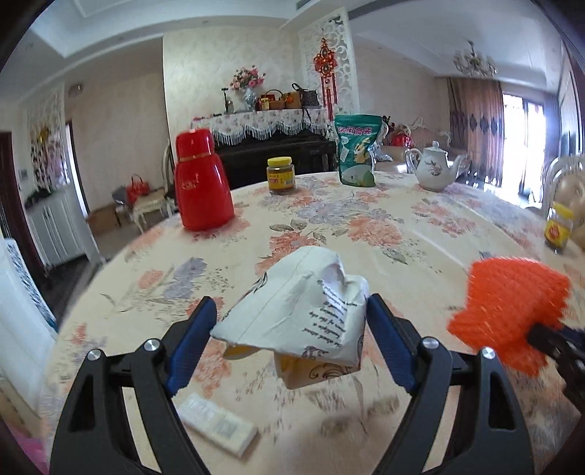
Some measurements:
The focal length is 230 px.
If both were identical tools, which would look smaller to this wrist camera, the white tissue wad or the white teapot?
the white teapot
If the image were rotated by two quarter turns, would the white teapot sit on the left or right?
left
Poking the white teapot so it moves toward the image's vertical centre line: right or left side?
right
